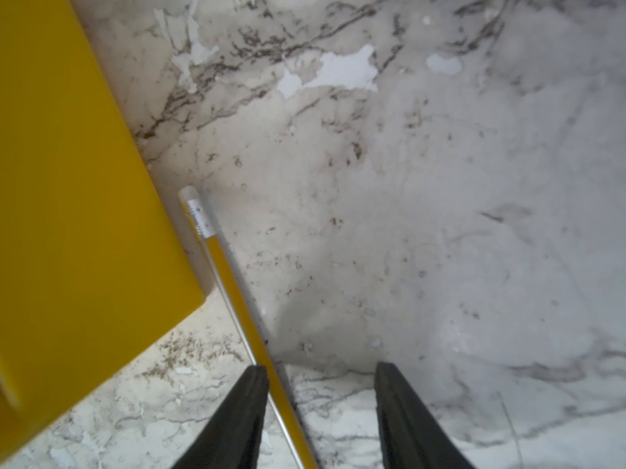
(1) So which is further, the spot at pixel (66,213) or the loose pencil at (229,276)?
[a] the spot at pixel (66,213) [b] the loose pencil at (229,276)
Solution: b
(2) Let me know the depth of the spot at pixel (394,104).
[a] 5.1 cm [b] 3.1 cm [c] 13.7 cm [d] 8.3 cm
Solution: d
(3) Tell me the distance between the spot at pixel (448,288) and the spot at pixel (237,297).
[a] 7.7 cm [b] 15.0 cm
Solution: a
(4) How far does the spot at pixel (271,437) lie from the point of view of this shot?
[a] 52.8 cm [b] 11.3 cm [c] 31.6 cm [d] 18.9 cm
Solution: b
(5) What distance separates the spot at pixel (448,288) from the camera?
[a] 8.9 cm [b] 4.5 cm
Solution: a
(6) Which has the lower depth value, the spot at pixel (470,118) or the spot at pixel (237,297)?
[a] the spot at pixel (237,297) [b] the spot at pixel (470,118)
Solution: b
(7) How far back from the lens is the spot at pixel (463,240)?
[a] 1.8 cm [b] 3.9 cm [c] 8.6 cm [d] 18.6 cm
Solution: c
